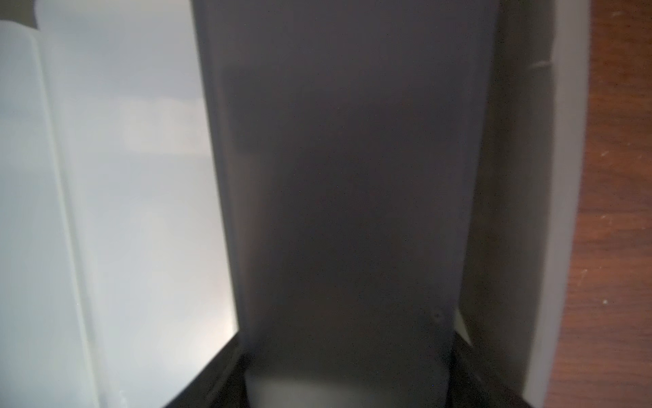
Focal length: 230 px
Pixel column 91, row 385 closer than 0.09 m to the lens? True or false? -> False
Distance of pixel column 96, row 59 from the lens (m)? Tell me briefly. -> About 0.104 m from the camera.
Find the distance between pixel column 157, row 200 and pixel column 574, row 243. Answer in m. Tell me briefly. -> About 0.233 m apart.
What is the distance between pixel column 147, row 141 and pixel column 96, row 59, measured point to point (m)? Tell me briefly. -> My estimate is 0.038 m.
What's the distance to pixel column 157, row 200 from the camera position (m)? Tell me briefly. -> I'd say 0.117 m.
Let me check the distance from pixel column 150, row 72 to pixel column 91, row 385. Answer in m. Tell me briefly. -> I get 0.168 m.
